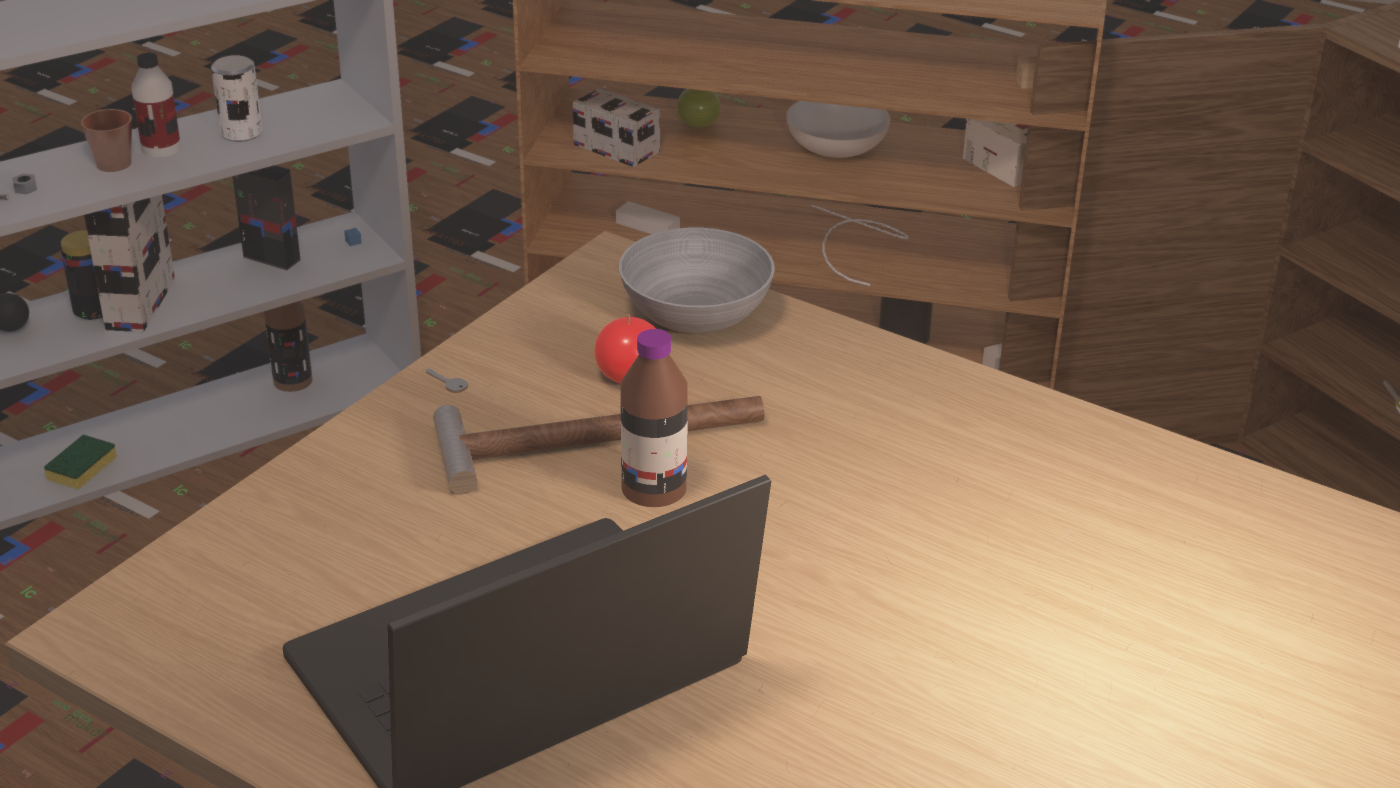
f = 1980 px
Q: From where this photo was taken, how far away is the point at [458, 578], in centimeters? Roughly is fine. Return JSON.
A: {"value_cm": 171}
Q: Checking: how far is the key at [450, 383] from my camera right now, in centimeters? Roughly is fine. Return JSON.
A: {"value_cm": 197}
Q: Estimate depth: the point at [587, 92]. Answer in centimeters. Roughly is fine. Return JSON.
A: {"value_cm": 336}
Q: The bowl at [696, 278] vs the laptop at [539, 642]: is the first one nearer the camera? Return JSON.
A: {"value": false}
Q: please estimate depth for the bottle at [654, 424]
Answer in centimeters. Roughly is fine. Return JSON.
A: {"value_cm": 177}
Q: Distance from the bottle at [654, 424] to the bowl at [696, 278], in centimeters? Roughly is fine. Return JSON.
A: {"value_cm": 40}
